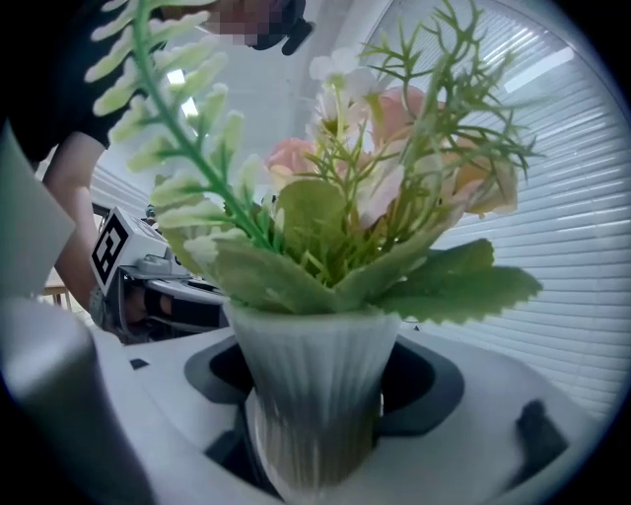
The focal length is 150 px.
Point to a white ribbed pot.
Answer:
(316, 396)

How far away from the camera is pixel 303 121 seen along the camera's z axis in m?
2.212

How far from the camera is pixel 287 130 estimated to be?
7.874 feet

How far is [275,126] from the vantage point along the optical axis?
2.280 m
